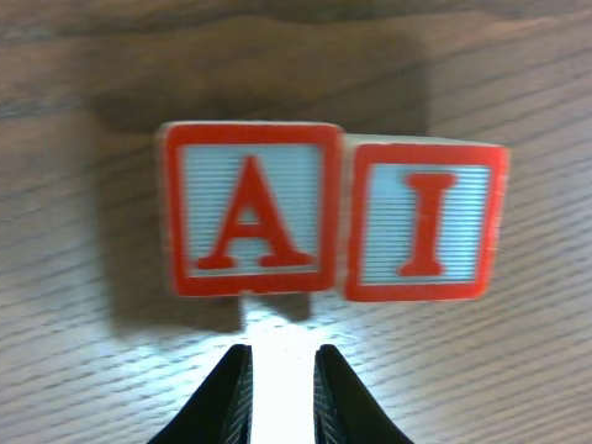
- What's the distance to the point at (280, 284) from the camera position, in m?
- about 0.072 meters
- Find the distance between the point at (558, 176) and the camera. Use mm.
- about 110 millimeters
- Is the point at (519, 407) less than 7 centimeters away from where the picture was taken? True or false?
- false
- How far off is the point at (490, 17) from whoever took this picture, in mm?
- about 97 millimeters
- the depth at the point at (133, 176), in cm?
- about 9.1 centimeters
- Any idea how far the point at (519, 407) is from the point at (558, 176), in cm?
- about 7.3 centimeters
